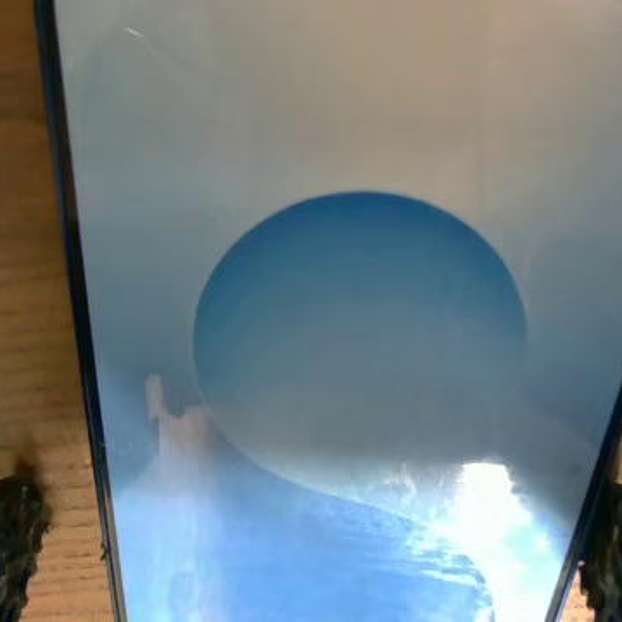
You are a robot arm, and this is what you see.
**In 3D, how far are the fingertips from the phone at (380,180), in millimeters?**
58

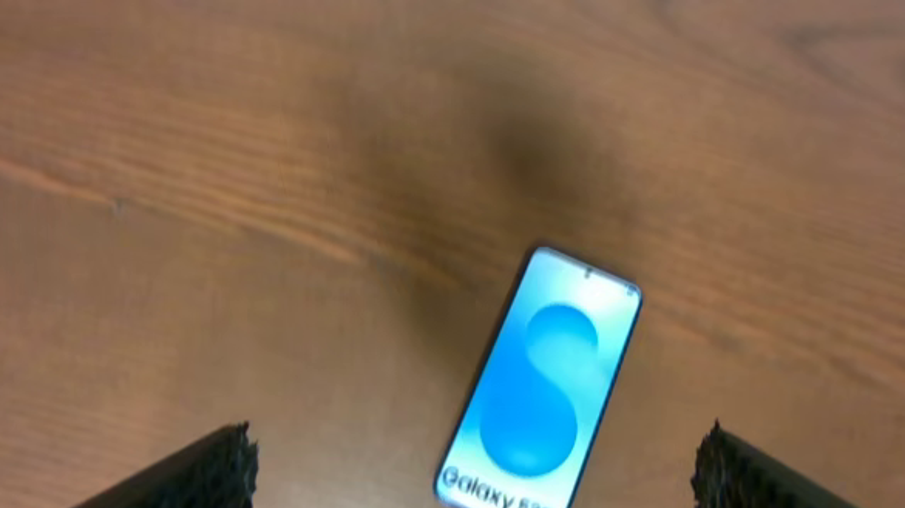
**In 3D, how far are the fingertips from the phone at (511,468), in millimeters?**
194

